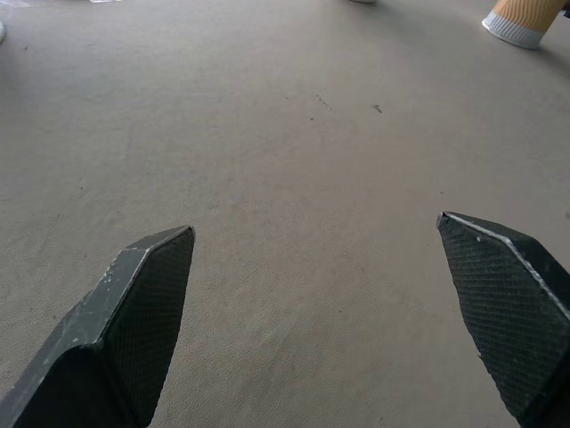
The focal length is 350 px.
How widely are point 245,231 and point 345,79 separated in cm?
15.6

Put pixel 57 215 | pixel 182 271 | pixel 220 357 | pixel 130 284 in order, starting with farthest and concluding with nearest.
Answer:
pixel 57 215
pixel 220 357
pixel 182 271
pixel 130 284

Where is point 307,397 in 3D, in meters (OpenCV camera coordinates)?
(0.007, 0.059, 0.113)

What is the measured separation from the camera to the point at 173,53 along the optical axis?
224 mm

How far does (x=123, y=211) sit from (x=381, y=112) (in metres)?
0.17

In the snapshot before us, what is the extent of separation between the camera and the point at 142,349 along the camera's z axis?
0.221ft

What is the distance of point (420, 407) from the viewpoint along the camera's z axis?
11.6 centimetres

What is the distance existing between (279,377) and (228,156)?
10.6 cm

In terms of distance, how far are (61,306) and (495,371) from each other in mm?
128

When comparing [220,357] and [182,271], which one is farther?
[220,357]

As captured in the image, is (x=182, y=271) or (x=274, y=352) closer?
(x=182, y=271)

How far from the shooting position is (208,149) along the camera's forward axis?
0.18 metres

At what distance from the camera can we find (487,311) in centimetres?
8.0

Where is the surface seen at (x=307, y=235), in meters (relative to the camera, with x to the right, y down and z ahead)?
(0.010, 0.009, 0.155)

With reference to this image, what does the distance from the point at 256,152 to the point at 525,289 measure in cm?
13.9

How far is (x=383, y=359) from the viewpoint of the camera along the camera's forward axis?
0.412 ft

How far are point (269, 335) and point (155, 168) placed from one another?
0.301 feet

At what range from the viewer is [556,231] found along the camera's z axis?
0.19 meters

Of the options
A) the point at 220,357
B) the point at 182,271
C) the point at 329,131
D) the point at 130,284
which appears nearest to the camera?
the point at 130,284

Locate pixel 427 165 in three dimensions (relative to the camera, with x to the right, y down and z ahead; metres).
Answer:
(0.083, -0.029, 0.205)

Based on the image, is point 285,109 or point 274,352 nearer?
point 274,352

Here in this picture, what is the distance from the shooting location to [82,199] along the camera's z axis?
5.63 inches

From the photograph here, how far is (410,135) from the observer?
0.22 metres
